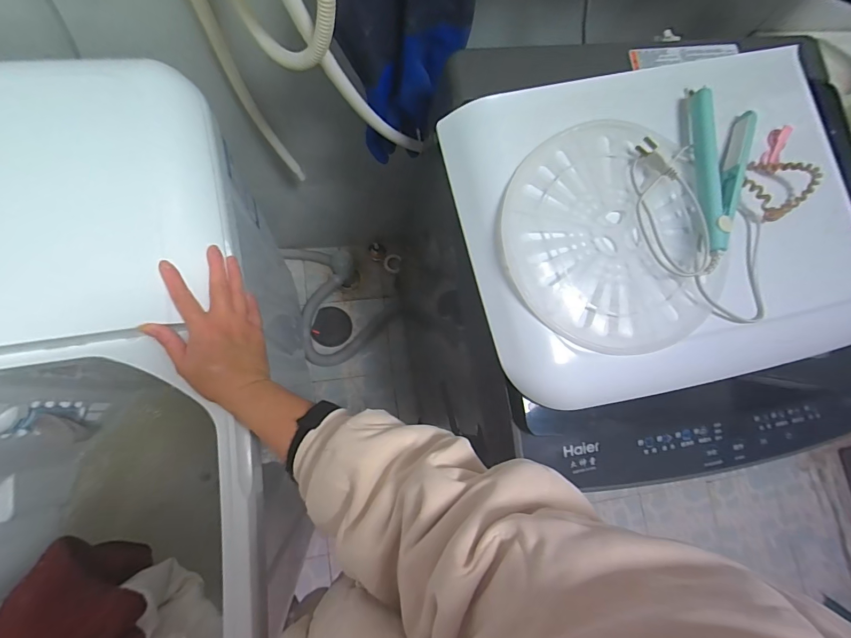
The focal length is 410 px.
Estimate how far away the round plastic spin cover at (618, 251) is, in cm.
39.8
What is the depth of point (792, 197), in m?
0.403
